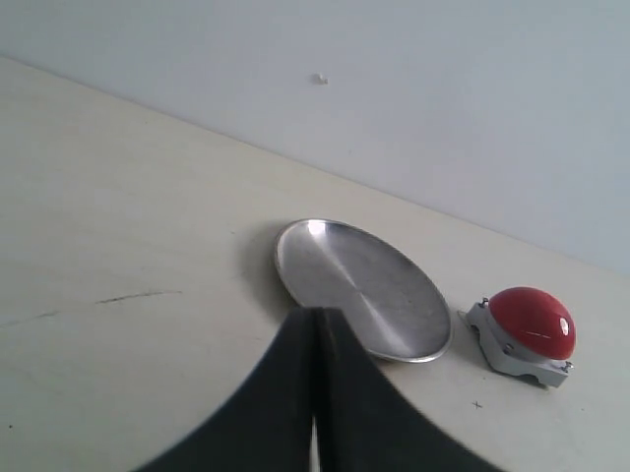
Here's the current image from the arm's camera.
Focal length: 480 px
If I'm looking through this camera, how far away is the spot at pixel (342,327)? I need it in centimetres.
10.4 centimetres.
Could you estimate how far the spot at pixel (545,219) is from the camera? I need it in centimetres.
Roughly 82.2 centimetres.
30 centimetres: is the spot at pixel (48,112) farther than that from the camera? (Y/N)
Y
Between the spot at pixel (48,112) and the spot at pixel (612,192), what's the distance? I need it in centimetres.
That's roughly 82.5 centimetres.
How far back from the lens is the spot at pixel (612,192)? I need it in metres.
Around 0.801 metres.
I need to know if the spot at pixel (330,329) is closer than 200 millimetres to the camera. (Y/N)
Y
